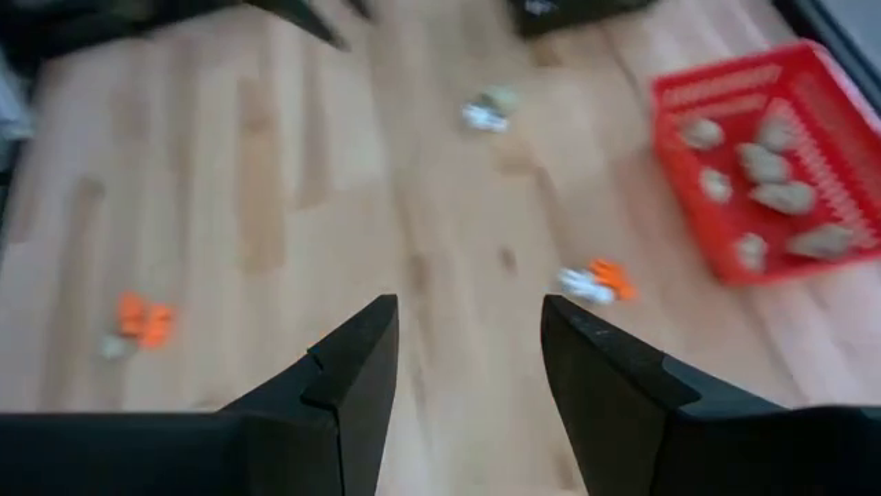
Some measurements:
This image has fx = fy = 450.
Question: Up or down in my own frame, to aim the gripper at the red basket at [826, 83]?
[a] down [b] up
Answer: [b] up

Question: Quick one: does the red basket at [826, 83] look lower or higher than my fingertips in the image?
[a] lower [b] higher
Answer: [b] higher

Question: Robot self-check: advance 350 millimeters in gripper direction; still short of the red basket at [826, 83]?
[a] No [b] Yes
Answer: [a] No

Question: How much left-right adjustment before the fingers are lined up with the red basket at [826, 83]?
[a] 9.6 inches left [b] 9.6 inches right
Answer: [b] 9.6 inches right

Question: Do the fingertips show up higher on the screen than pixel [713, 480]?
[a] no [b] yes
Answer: [b] yes

